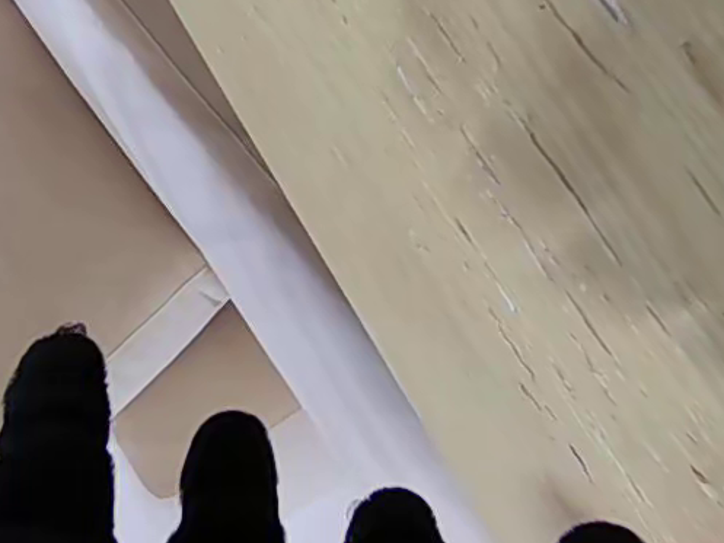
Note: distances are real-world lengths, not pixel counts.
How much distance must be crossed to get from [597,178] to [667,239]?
25 millimetres

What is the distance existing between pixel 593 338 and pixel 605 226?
0.187 ft

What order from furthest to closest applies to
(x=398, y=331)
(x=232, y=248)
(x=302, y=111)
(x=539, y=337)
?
(x=232, y=248)
(x=398, y=331)
(x=302, y=111)
(x=539, y=337)

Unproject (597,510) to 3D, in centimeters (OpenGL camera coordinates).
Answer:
(9.8, -10.1, -36.9)

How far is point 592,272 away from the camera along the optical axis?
26.0cm

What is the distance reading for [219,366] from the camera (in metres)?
0.546

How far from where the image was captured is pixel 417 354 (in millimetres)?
480

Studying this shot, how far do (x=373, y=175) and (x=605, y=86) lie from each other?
0.192 metres

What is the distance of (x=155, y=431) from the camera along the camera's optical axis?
0.522 metres

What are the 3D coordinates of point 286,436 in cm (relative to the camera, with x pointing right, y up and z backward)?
(-5.2, -10.8, -53.5)

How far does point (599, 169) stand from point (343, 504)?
0.359m

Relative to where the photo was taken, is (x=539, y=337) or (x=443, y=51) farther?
(x=539, y=337)

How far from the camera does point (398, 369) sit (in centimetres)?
53.8

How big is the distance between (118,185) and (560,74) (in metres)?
0.449

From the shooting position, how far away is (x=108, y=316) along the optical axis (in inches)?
21.59

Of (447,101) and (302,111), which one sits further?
(302,111)

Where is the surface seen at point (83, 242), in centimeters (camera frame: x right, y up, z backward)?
(-20.8, 2.1, -57.0)

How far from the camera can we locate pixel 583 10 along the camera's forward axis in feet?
0.628

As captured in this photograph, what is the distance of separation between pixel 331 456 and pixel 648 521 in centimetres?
24.6

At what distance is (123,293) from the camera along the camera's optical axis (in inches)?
21.95

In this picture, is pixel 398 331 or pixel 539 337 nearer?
pixel 539 337

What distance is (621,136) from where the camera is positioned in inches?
8.15

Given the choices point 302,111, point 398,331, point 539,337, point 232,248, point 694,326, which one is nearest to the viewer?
point 694,326
